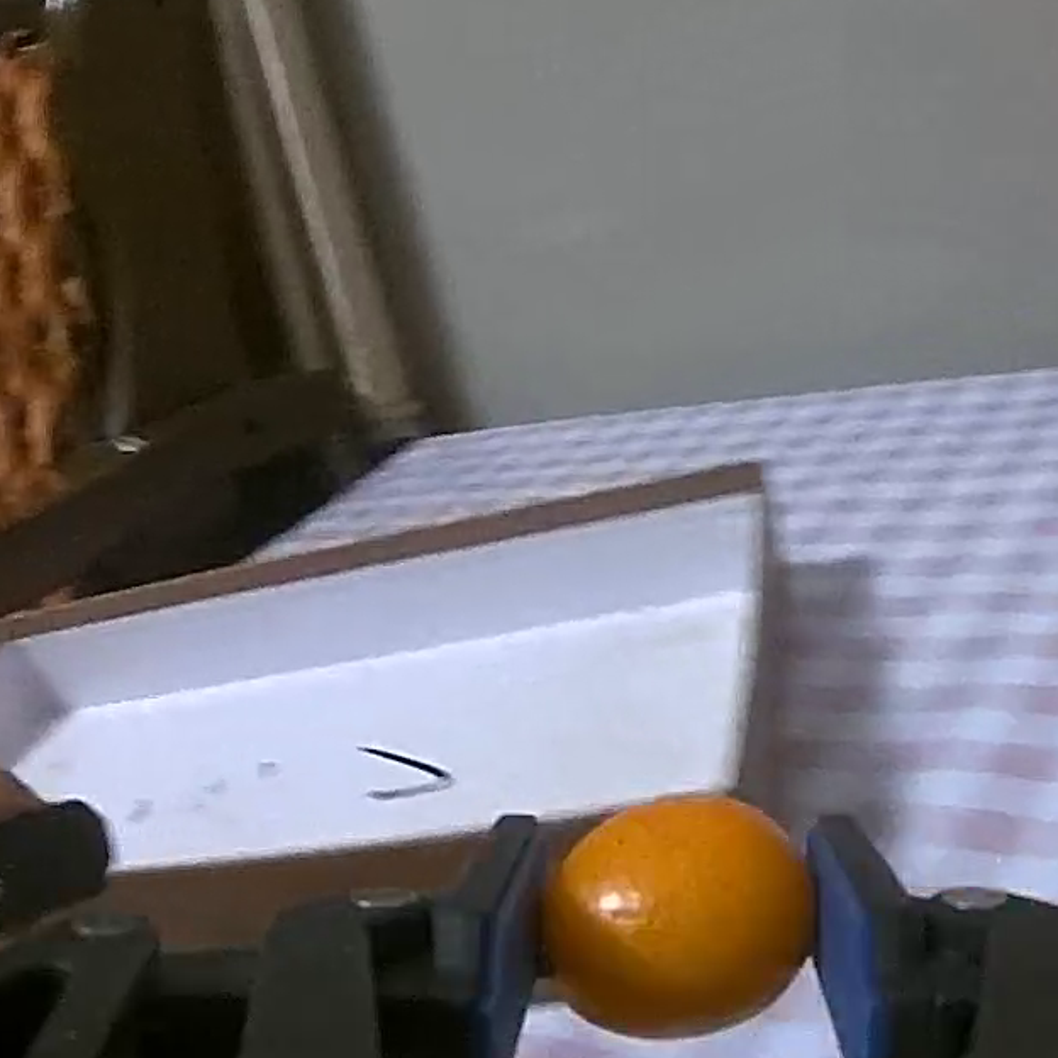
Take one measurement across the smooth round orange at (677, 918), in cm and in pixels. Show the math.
True span: about 2.5 cm
Opposite edges: (677, 799), (677, 1036)
Span in pixels = 1036 - 799 = 237 px
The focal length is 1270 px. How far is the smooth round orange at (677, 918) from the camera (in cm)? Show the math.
Distance from the camera = focal length * true span / span in pixels = 1270 * 2.5 / 237 = 13.4 cm
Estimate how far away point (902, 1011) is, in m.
0.096
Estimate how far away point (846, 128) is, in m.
0.631
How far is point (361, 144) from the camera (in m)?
0.792
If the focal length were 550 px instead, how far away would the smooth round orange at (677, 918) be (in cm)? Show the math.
Distance from the camera = focal length * true span / span in pixels = 550 * 2.5 / 237 = 5.8 cm
